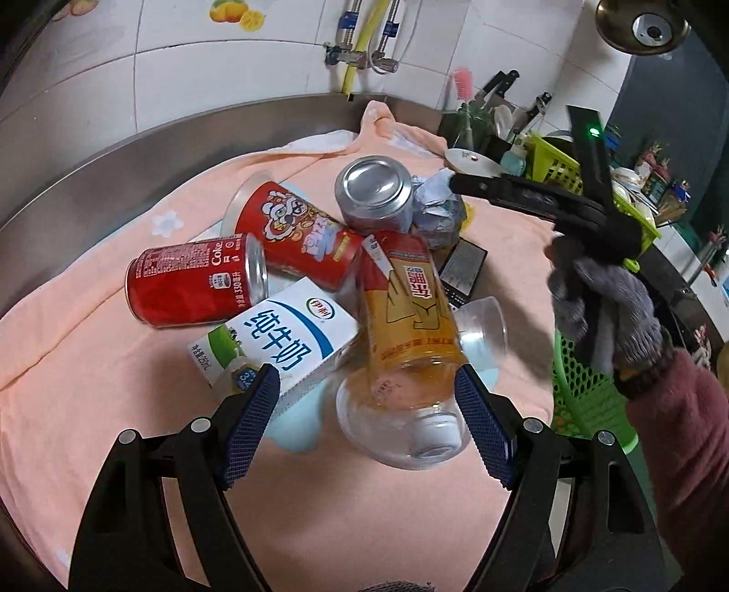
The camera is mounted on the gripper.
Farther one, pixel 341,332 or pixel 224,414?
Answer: pixel 341,332
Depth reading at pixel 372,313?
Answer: 18.4cm
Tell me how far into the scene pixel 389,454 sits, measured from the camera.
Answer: 13.9cm
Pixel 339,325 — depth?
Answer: 19.5cm
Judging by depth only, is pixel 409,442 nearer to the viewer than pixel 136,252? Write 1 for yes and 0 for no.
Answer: 1
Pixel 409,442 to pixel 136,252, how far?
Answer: 30.5cm
